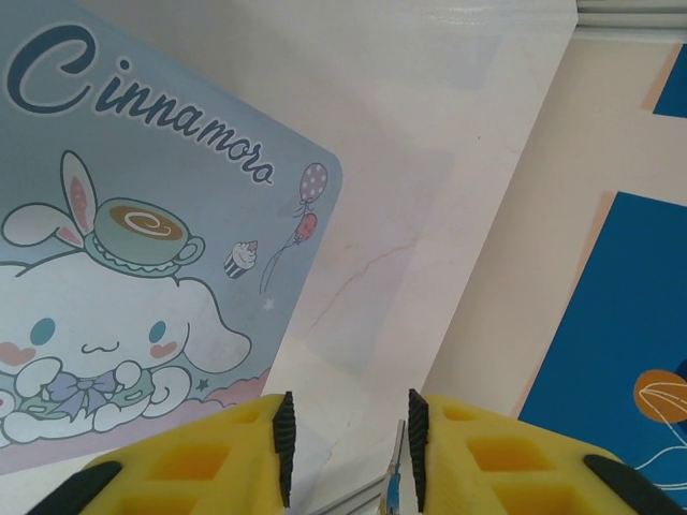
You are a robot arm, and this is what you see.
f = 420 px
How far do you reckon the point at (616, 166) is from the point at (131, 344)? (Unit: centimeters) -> 63.8 centimeters
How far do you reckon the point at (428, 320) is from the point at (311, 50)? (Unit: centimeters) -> 37.9 centimeters
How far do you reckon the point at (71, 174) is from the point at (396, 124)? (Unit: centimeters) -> 27.3 centimeters
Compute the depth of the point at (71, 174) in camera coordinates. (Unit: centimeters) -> 10.7 centimeters
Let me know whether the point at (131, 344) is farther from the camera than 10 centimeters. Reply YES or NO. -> YES
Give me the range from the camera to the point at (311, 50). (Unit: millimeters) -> 249 millimeters
